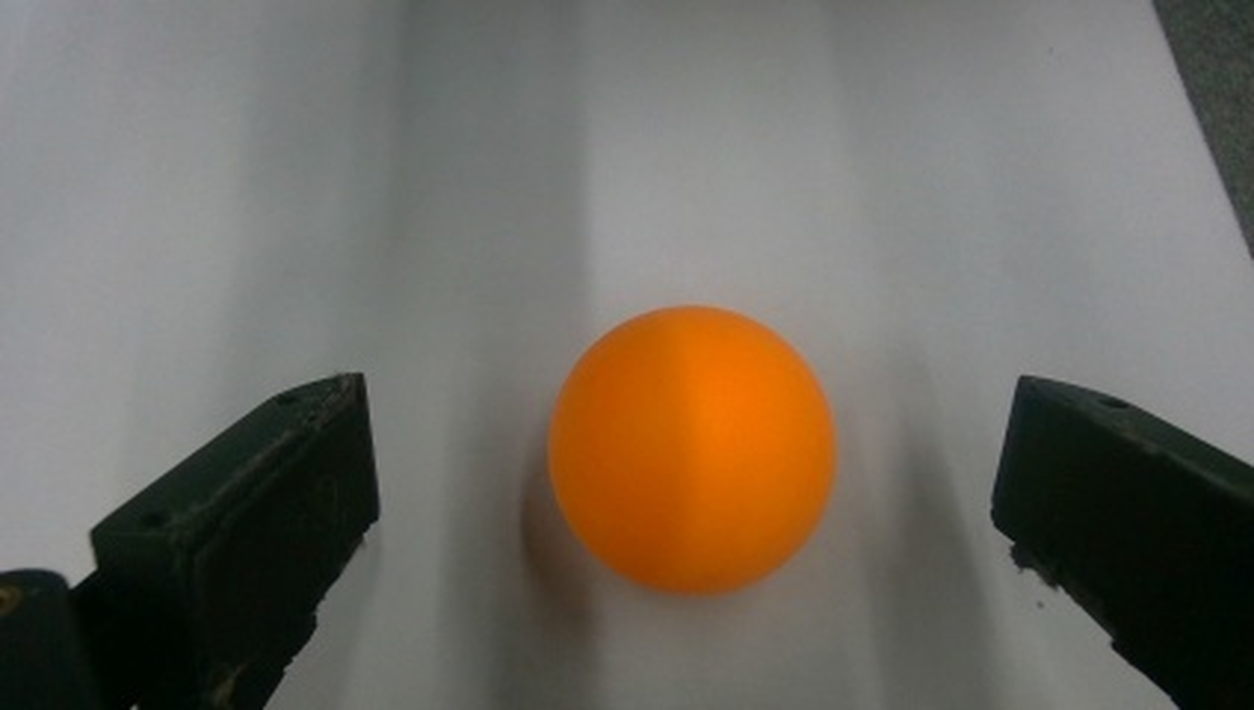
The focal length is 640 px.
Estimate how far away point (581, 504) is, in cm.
8.5
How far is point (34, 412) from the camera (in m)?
0.124
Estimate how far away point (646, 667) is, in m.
0.101
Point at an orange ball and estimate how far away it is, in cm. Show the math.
Position in the image: (696, 445)
Endpoints: (548, 449), (835, 449)
Size in pixels = 835 - 548 = 287 px
True size: about 3.8 cm
Distance from the camera = focal length * true size / size in pixels = 640 * 3.8 / 287 = 8.5 cm
